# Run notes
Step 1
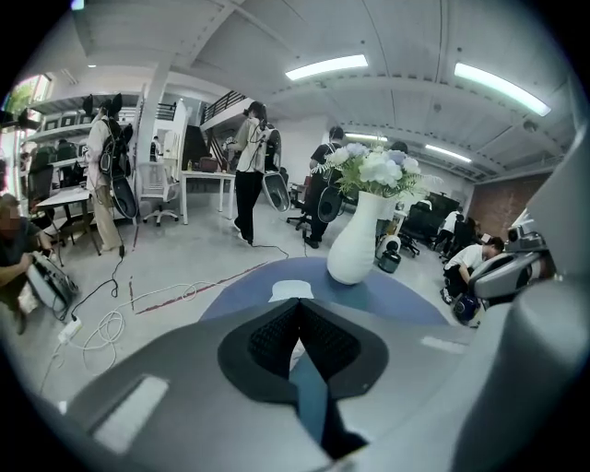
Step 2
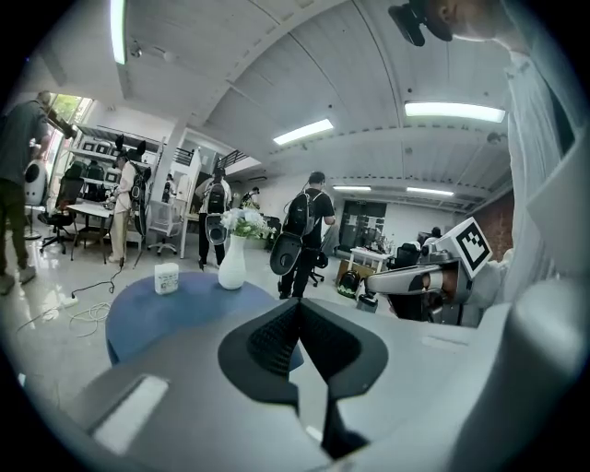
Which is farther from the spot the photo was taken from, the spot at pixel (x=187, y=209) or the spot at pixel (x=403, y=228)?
spot at pixel (x=403, y=228)
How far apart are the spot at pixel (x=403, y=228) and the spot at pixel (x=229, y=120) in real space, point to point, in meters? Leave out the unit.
6.25
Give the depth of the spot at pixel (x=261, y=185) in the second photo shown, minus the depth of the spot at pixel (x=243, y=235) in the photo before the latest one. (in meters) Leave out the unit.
3.78
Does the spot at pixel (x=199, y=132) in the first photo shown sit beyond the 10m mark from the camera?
No.
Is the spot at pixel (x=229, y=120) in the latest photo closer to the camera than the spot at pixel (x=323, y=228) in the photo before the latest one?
No.
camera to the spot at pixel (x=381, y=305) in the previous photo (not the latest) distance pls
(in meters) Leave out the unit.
0.24
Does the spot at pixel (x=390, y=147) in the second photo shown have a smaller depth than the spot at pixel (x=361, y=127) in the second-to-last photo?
Yes.
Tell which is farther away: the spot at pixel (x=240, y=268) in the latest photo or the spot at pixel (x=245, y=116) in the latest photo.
spot at pixel (x=245, y=116) in the latest photo
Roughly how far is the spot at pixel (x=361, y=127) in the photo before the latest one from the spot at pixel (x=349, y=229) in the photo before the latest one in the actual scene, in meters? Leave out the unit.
4.62
